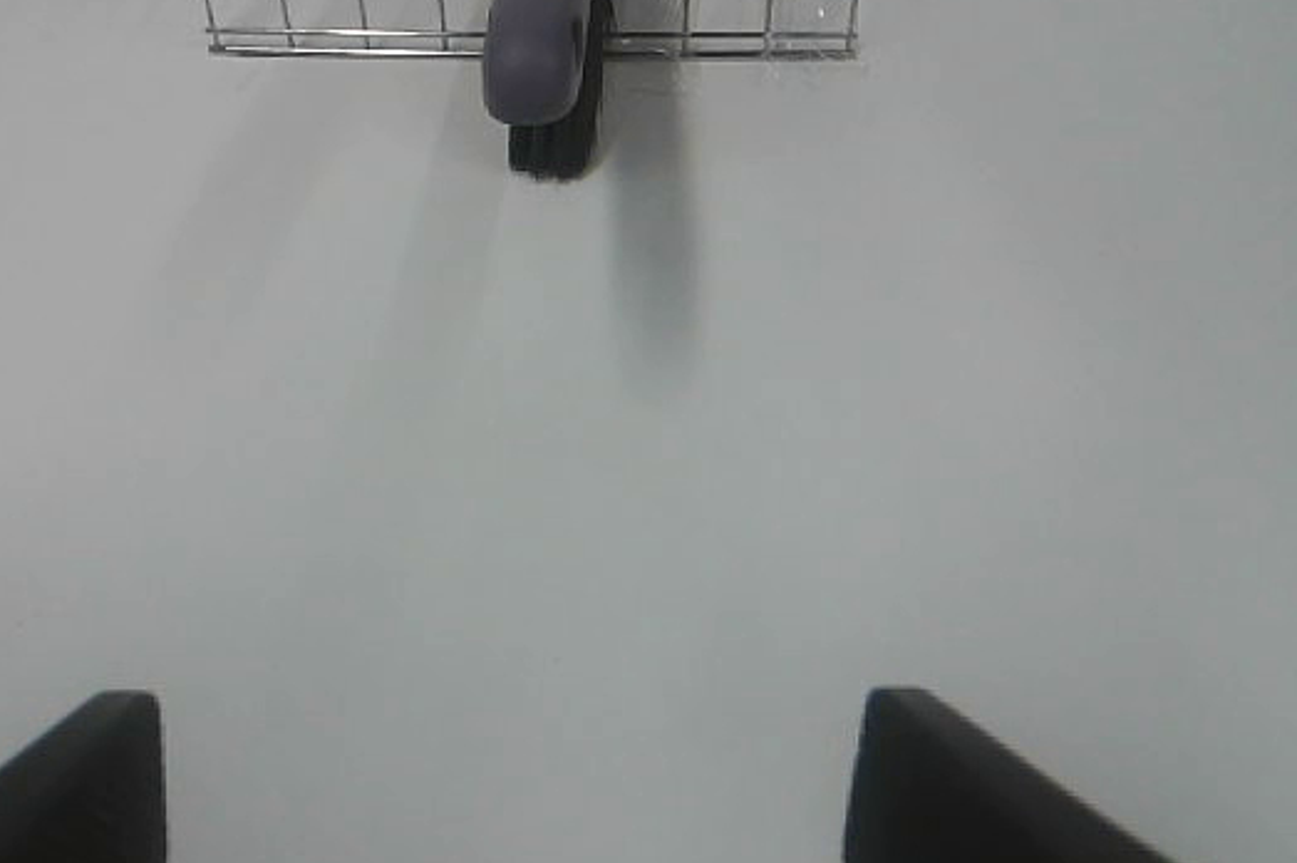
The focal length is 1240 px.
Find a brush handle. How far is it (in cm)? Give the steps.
Location: (539, 21)
Endpoints: (494, 3), (587, 19)
Size in the image = √((587 − 494)² + (19 − 3)²) = 94 px
True size ≈ 2.7 cm
Depth = focal length × true size ÷ size in the image = 1240 × 2.7 ÷ 94 = 35.6 cm
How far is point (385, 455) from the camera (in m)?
0.43
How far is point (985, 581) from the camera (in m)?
0.39
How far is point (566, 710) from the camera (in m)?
0.37
